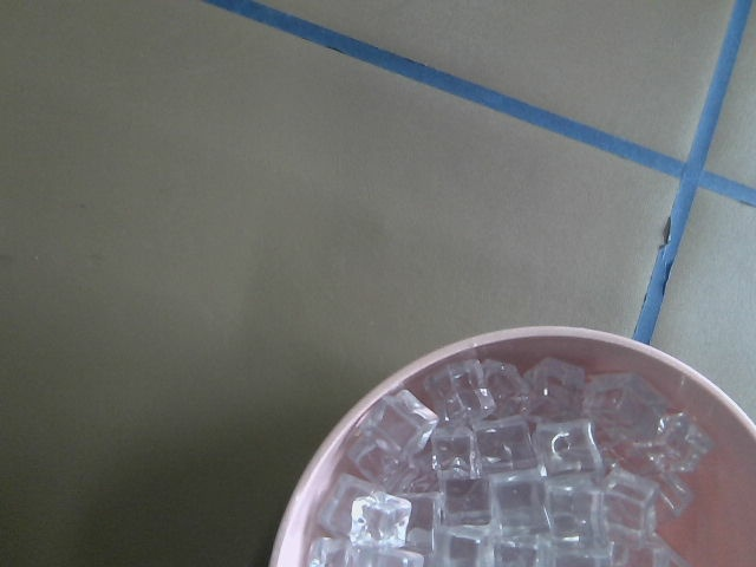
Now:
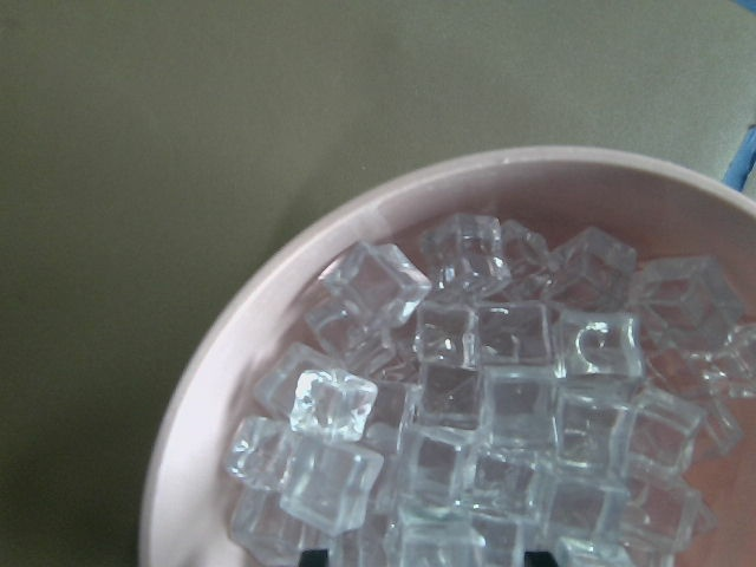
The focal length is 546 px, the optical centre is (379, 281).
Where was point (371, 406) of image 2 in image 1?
[408, 518]
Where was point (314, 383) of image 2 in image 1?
[364, 507]
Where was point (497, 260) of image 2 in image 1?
[483, 390]
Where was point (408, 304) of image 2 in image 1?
[424, 435]
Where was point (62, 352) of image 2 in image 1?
[153, 505]
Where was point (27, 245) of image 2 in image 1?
[120, 422]
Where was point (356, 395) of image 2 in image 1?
[396, 512]
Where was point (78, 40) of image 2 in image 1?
[147, 261]
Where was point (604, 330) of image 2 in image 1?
[570, 435]
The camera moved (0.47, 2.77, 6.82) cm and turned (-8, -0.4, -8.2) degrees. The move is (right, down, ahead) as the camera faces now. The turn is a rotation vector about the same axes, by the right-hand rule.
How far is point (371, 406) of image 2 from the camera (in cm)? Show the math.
In image 1: (408, 518)
Lens distortion: small
With the camera's turn undone = (408, 518) rotated by (8, 0.4, 8.2) degrees = (383, 434)
Shift in y = 434 - 406 = 28 px
Pixels from centre = 434 - 281 = 153 px
Depth = (focal length · move down - pixels from centre · move ahead) / shift = (546 · 2.77 - 153 · 6.82) / 28 = (1512.42 - 1043.46) / 28 = 468.96 / 28 = 16.7 cm
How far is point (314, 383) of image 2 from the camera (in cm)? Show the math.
In image 1: (364, 507)
Lens distortion: small
With the camera's turn undone = (364, 507) rotated by (8, 0.4, 8.2) degrees = (343, 418)
Shift in y = 418 - 383 = 35 px
Pixels from centre = 418 - 281 = 137 px
Depth = (focal length · move down - pixels from centre · move ahead) / shift = (546 · 2.77 - 137 · 6.82) / 35 = (1512.42 - 934.34) / 35 = 578.08 / 35 = 16.5 cm
